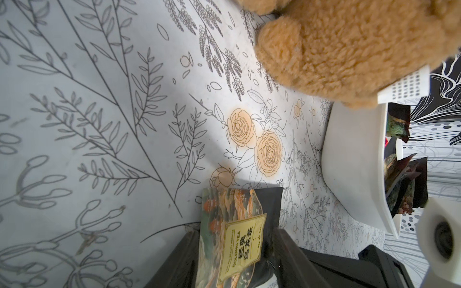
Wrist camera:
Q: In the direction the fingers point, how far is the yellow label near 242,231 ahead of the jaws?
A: 0.014 metres.
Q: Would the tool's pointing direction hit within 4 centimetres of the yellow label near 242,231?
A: Yep.
